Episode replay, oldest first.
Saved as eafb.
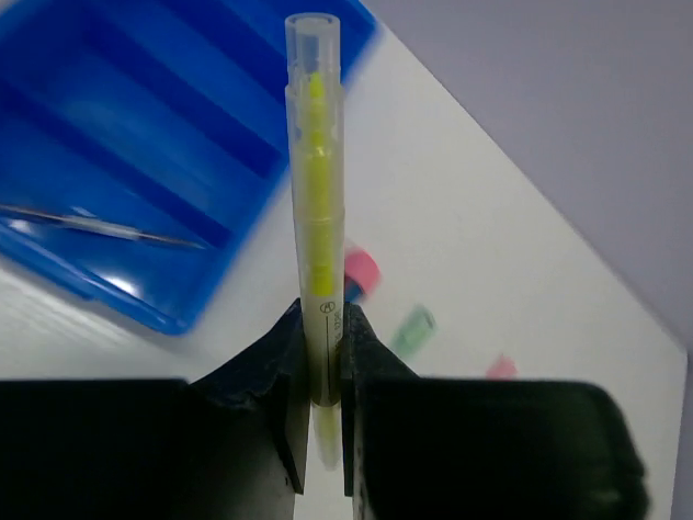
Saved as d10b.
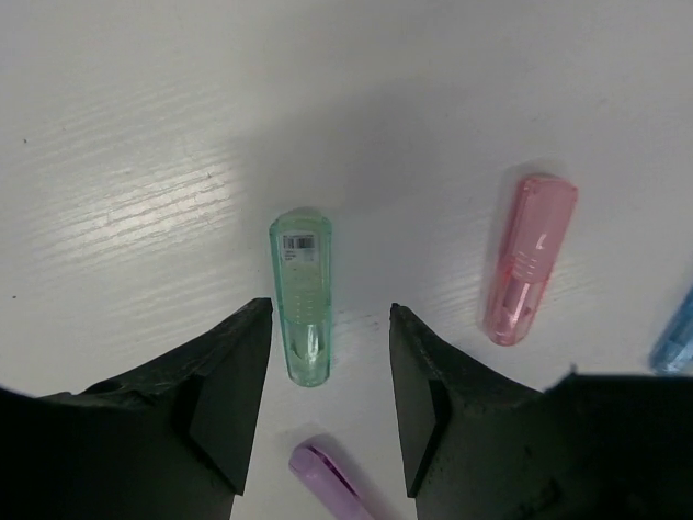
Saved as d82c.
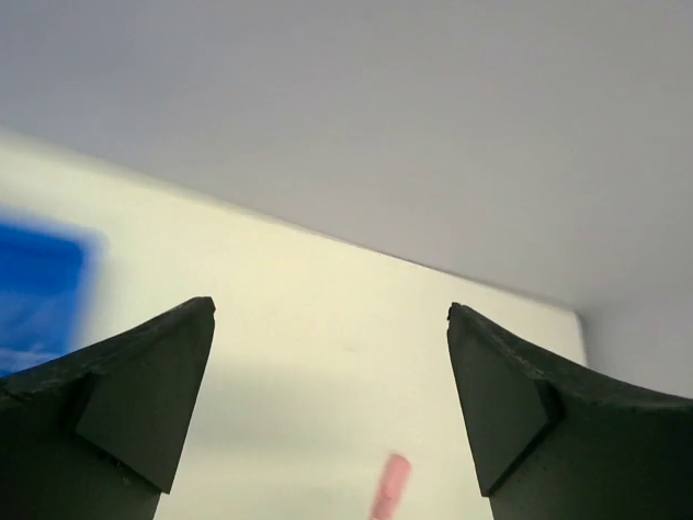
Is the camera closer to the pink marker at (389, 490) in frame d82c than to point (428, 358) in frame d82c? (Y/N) Y
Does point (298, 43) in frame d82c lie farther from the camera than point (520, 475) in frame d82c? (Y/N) Y
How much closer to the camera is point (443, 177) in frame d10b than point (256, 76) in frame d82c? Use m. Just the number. 0.140
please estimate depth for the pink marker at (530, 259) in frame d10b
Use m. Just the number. 0.202
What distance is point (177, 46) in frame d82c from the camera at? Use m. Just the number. 0.316
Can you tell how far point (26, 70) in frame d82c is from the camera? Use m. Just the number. 0.351
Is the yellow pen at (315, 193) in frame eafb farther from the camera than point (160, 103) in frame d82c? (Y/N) N
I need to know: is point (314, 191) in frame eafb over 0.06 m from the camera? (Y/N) Y
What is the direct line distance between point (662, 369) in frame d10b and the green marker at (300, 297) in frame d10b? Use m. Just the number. 0.205
